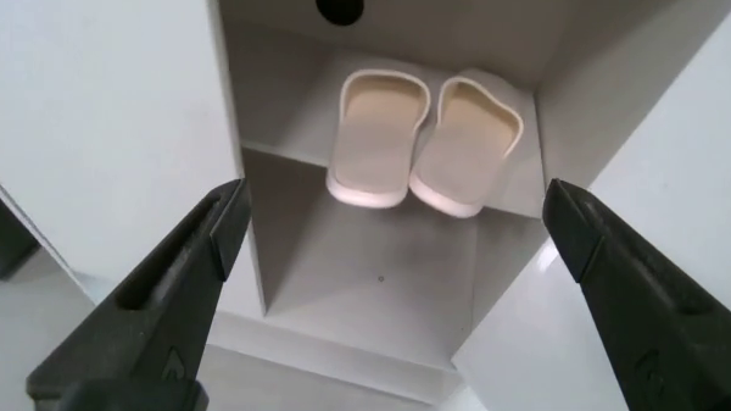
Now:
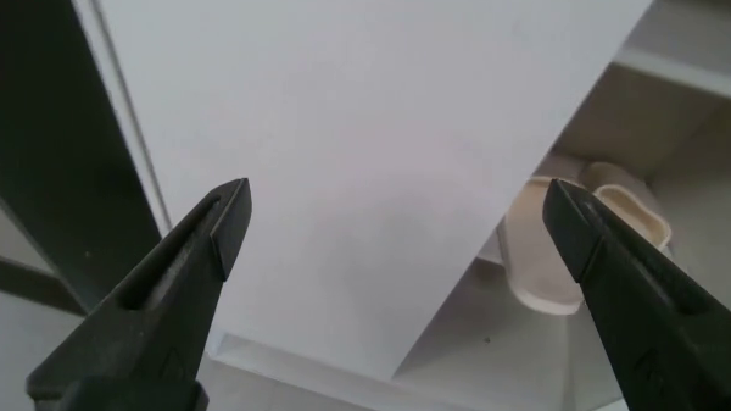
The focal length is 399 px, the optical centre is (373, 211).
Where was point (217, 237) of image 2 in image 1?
on the gripper
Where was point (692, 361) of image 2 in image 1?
on the gripper
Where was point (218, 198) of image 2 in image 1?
on the gripper
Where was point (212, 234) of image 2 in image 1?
on the gripper
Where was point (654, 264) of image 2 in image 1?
on the gripper
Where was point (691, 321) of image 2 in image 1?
on the gripper
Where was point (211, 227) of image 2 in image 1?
on the gripper
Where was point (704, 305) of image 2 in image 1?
on the gripper
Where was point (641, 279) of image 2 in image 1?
on the gripper
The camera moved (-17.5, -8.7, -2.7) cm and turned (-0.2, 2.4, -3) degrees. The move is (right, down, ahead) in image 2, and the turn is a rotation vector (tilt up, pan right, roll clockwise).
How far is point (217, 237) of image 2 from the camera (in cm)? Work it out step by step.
In image 1: it moves with the camera, so can't triangulate
Depth by eye ≈ 9.9 cm
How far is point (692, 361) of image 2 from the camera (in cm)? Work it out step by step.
In image 1: it moves with the camera, so can't triangulate
Depth by eye ≈ 6.8 cm
